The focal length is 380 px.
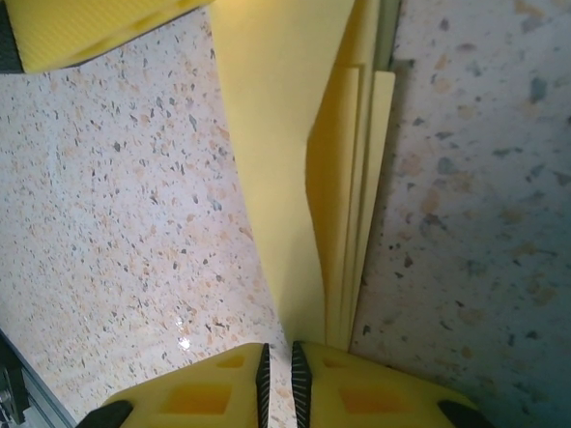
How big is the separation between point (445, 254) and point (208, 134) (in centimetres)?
6.3

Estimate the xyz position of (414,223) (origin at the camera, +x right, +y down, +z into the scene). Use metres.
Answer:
(0.023, 0.002, 0.068)

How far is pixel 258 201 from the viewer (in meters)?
0.087

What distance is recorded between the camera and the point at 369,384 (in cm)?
6.9

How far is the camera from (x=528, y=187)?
56 mm

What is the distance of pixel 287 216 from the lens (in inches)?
3.22

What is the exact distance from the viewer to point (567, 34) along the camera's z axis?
0.163 ft

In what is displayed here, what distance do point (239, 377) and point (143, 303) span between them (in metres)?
0.084

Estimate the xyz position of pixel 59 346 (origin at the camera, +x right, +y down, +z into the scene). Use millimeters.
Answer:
(-136, 80, 221)

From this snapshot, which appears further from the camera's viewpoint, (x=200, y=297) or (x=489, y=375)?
(x=200, y=297)

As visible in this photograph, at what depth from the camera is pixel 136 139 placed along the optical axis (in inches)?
4.64

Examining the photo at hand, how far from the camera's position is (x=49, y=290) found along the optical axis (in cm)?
20.8

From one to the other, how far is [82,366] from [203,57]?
0.188m

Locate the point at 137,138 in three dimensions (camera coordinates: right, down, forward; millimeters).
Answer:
(-46, -24, 117)

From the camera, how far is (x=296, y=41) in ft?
0.231

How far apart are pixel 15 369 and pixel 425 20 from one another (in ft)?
1.233

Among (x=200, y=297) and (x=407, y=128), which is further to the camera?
(x=200, y=297)

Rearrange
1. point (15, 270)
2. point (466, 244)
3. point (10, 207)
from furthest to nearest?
point (15, 270) > point (10, 207) > point (466, 244)

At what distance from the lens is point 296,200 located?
7.9 centimetres

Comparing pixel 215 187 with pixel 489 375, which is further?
pixel 215 187

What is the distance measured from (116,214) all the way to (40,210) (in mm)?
80

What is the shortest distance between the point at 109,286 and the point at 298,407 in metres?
0.106

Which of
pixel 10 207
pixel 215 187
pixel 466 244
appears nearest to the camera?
pixel 466 244
